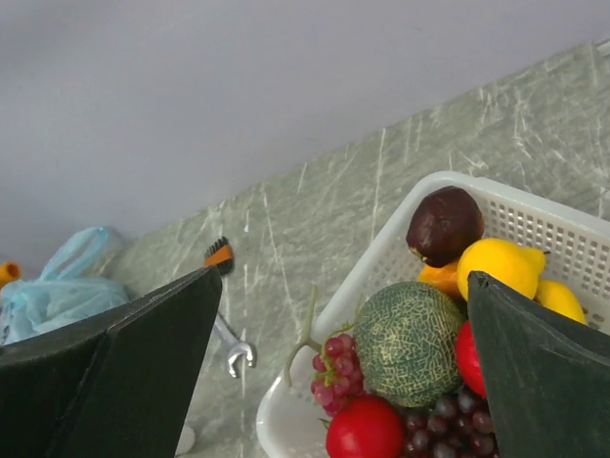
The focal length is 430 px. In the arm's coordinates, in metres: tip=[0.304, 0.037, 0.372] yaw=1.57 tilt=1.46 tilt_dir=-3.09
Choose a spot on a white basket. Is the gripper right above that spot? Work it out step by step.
White basket: at (589, 251)
Going straight down, the gripper lands at: (516, 423)
Offset right in the image ≈ 0.104 m
Offset up in the image ≈ 0.129 m
Image right, in the arm's axes = (cos(yaw), sin(yaw)) = (cos(1.57), sin(1.57)) = (0.001, 1.000)
Image up, in the arm's axes = (-sin(yaw), cos(yaw)) = (-1.000, 0.001)
Move = offset right × image right + offset up × image up = 0.104 × (0.001, 1.000) + 0.129 × (-1.000, 0.001) = (-0.129, 0.104) m
New position = tip + move = (0.304, 0.037) + (-0.129, 0.104) = (0.175, 0.141) m
Length of the move = √((-0.129)² + 0.104²) = 0.166 m
Lined up (within 0.02 m)? 0.166 ≥ 0.02, so no
